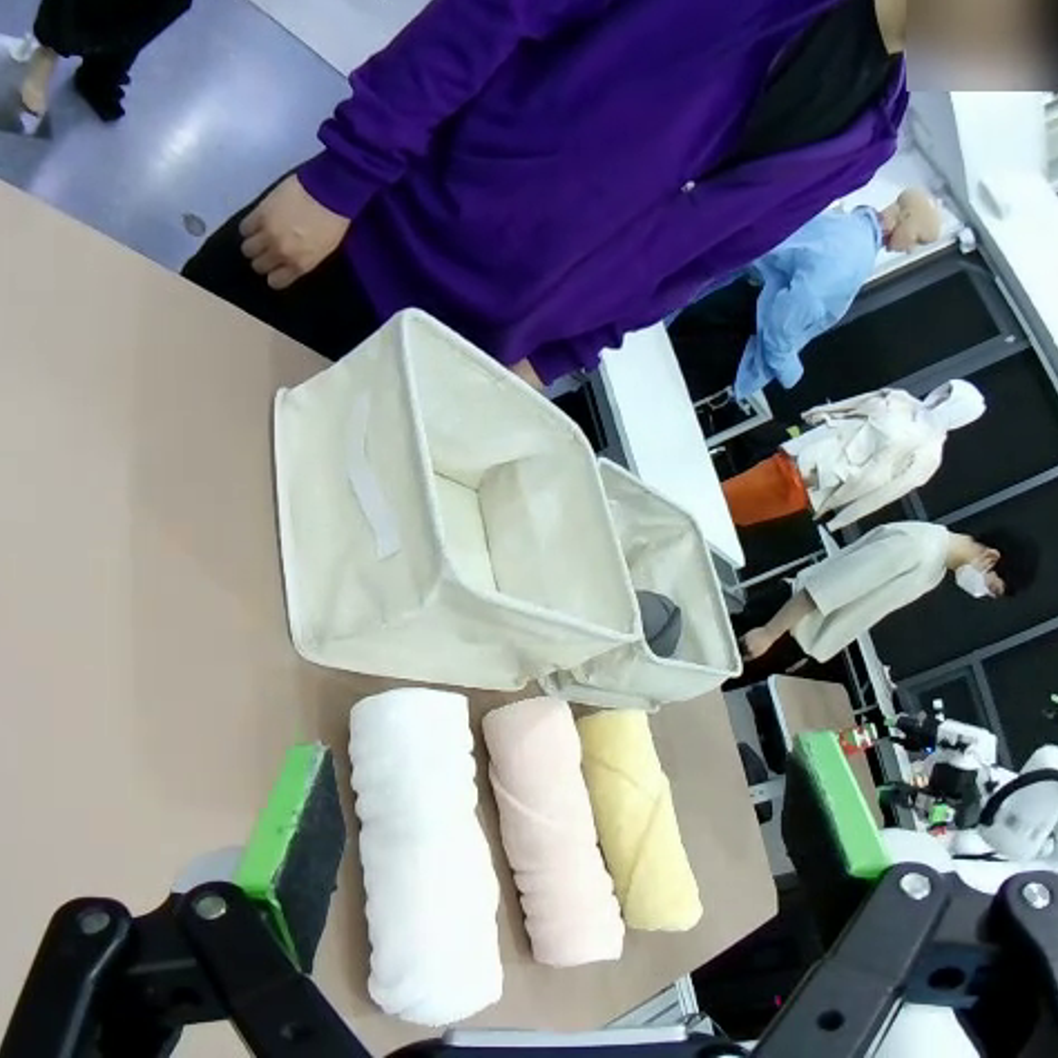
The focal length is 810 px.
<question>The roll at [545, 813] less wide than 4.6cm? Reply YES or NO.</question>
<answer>NO</answer>
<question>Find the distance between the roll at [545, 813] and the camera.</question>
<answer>594mm</answer>
